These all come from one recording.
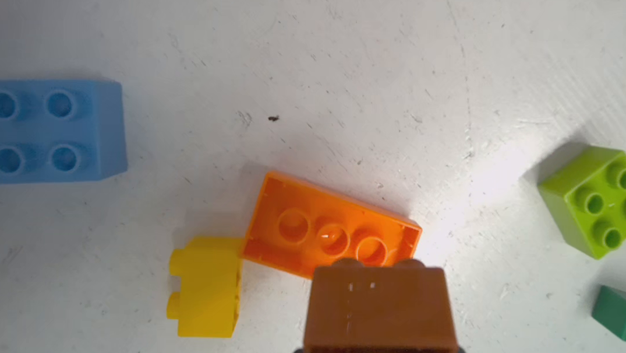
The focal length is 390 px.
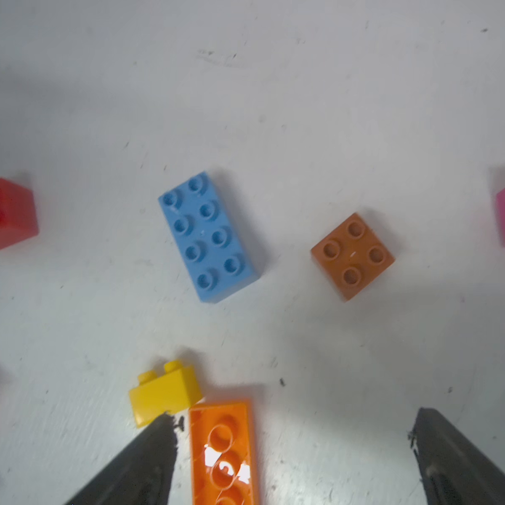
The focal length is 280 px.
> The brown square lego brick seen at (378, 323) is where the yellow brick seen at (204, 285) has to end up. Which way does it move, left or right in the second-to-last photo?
right
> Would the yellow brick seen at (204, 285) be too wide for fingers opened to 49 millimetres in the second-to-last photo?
no
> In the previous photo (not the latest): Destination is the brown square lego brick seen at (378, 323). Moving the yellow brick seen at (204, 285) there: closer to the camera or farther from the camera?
closer
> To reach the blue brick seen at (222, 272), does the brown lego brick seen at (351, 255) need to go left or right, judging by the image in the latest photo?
left
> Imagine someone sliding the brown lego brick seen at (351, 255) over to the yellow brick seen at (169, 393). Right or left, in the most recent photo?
left
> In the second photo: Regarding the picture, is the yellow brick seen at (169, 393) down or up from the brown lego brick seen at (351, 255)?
down
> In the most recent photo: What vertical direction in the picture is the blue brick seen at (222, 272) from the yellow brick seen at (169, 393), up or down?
up
